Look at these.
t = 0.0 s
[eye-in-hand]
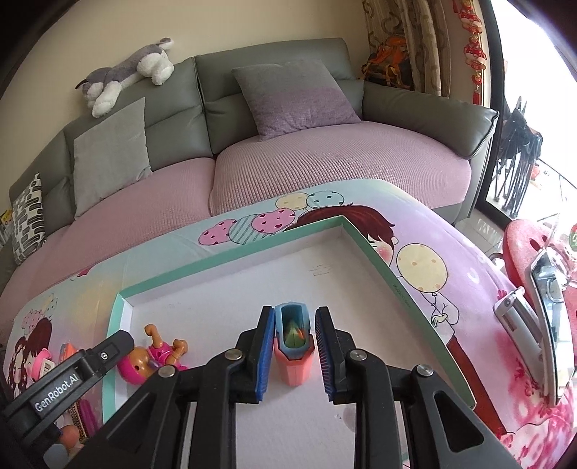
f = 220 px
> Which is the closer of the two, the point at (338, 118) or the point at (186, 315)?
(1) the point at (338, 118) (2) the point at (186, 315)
2
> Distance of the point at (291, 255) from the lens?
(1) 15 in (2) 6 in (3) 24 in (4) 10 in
4
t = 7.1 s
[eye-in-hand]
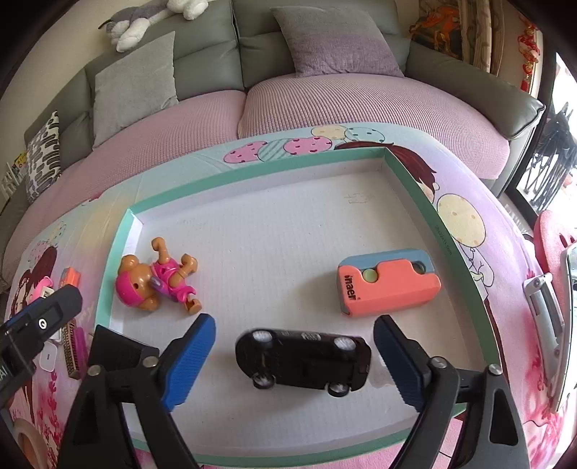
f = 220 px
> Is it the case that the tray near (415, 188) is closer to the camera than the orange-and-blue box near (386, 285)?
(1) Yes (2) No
2
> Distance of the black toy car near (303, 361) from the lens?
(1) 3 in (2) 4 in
2
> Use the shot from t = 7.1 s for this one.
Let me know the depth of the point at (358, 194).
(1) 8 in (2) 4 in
1
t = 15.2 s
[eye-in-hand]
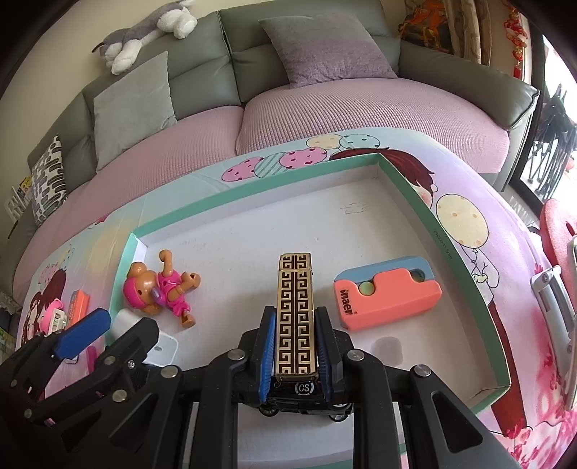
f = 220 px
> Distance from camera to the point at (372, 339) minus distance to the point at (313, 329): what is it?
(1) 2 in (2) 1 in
2
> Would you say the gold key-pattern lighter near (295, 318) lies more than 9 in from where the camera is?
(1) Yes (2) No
2
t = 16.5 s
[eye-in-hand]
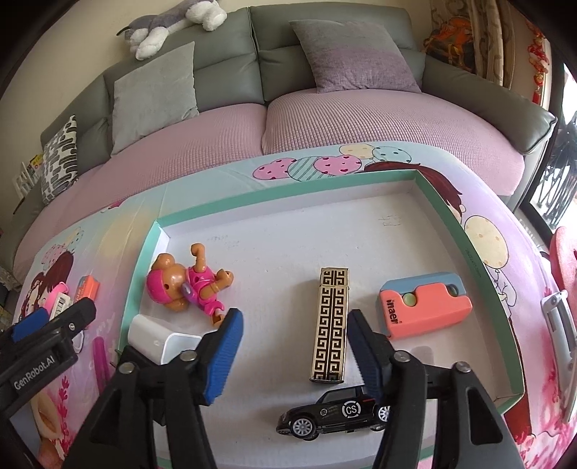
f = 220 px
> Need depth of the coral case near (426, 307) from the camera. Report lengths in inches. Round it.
5 in
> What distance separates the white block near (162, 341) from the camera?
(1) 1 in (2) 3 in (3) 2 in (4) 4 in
4
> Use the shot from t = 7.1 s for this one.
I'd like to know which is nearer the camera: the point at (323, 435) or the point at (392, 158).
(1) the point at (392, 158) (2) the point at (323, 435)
2
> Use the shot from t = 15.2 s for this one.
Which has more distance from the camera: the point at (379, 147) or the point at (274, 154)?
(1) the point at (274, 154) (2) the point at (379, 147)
1
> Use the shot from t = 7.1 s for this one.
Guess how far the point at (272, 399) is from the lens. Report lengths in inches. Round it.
5 in
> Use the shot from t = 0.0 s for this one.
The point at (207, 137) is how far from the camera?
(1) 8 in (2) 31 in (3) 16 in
2
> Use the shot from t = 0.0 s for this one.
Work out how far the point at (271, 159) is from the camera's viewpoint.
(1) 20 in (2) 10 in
1
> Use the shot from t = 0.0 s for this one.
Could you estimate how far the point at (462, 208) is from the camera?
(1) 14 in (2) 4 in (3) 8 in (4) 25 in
4
